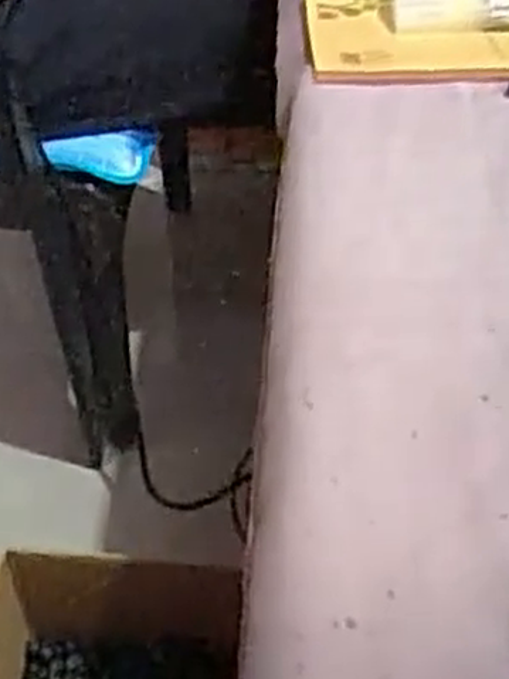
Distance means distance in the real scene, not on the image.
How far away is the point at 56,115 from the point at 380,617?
65.6 centimetres

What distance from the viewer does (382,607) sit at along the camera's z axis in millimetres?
378

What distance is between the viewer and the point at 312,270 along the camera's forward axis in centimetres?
49.6

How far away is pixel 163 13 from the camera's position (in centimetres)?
96.6

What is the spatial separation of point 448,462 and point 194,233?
41.62 inches

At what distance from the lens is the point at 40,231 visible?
39.44 inches

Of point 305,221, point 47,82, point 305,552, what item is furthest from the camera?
point 47,82

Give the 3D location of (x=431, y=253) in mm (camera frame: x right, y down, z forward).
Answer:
(81, -41, 506)

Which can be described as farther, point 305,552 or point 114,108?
point 114,108

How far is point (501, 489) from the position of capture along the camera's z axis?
0.410 m

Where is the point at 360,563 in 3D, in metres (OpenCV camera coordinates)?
(0.036, 0.078, 0.389)

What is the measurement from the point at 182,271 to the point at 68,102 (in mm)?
511

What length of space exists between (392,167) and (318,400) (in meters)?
0.166

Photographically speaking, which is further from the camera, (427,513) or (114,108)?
(114,108)

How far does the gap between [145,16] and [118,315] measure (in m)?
0.295

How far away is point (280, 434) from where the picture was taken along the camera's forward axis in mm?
431

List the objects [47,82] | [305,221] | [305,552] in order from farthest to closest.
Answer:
[47,82]
[305,221]
[305,552]

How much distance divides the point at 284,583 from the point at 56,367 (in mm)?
1032

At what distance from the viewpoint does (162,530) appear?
1.112m

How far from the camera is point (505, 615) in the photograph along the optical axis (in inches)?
14.75

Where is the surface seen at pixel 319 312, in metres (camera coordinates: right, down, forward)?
(0.028, -0.012, 0.476)

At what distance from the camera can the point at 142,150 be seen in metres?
0.971
